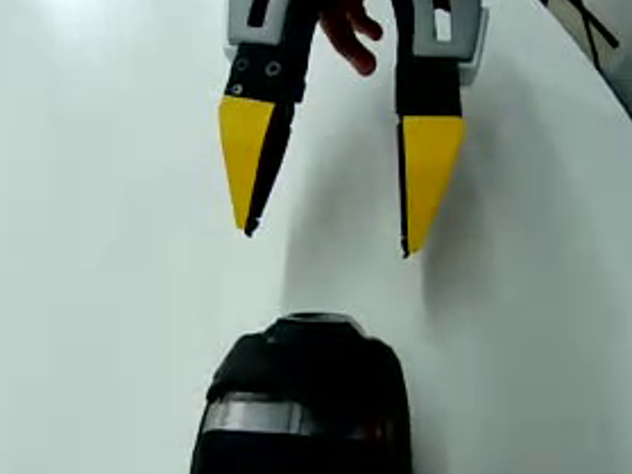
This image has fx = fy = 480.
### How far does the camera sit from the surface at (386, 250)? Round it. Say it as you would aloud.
Twenty-one centimetres

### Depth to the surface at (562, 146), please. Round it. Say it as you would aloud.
Twenty-six centimetres

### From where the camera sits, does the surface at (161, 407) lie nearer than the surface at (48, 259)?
Yes

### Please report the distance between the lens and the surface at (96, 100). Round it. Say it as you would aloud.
Thirty-two centimetres

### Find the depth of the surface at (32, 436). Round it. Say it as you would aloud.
Sixteen centimetres

